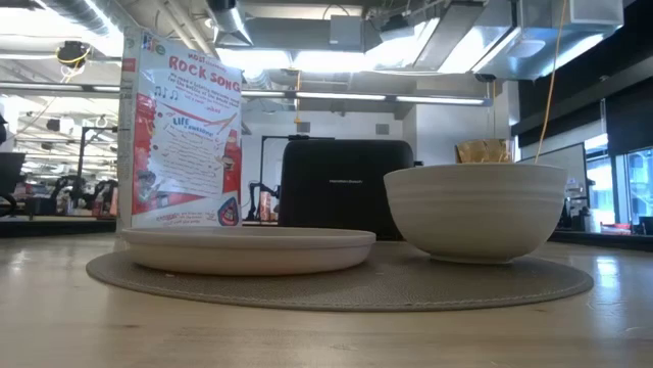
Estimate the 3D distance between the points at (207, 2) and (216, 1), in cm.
1.4
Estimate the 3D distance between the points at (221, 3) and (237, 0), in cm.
3.6
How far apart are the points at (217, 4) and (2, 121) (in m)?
0.302
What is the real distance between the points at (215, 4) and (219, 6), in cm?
0.6
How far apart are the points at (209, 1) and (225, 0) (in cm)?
3.2
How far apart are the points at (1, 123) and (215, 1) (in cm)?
30.4
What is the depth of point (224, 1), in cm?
47.2
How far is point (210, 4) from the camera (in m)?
0.451
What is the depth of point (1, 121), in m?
0.406
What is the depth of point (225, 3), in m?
0.468
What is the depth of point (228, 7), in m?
0.475
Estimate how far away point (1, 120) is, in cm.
40.7
